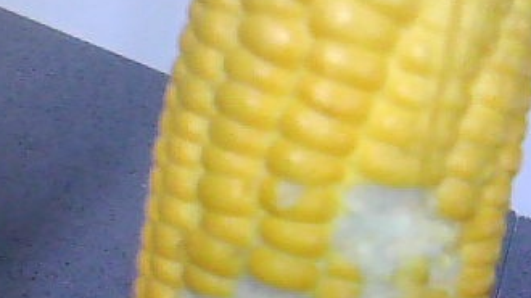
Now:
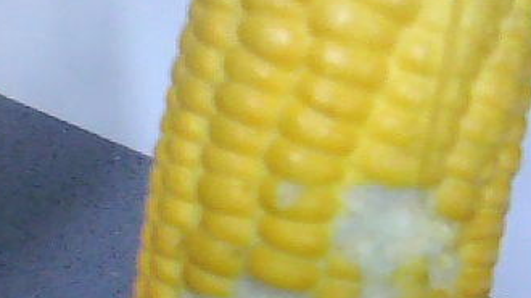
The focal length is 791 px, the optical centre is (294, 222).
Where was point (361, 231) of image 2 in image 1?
moved
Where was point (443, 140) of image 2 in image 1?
moved
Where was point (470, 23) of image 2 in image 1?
moved
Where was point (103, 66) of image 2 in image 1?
[156, 0]
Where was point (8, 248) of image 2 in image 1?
[78, 156]
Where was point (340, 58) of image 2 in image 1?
moved
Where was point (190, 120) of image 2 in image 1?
moved
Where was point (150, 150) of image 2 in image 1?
hidden
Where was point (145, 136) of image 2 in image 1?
hidden
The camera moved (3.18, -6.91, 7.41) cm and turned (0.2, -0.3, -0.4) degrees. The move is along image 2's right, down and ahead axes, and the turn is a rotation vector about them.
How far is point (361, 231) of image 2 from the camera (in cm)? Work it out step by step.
Match in image 1: it moved, so can't triangulate
Estimated depth ≈ 8.9 cm
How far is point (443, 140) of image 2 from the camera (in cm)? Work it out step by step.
Match in image 1: it moved, so can't triangulate
Estimated depth ≈ 8.8 cm
